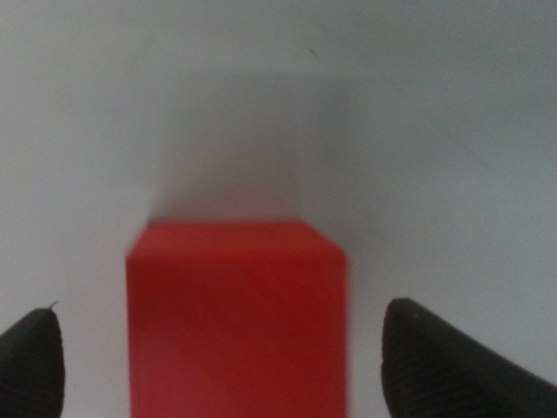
Could you tell me the side and height adjustment to line the gripper up with the red cube at (236, 319)? (Unit: m)
0.002 meters to the right, 0.005 meters up

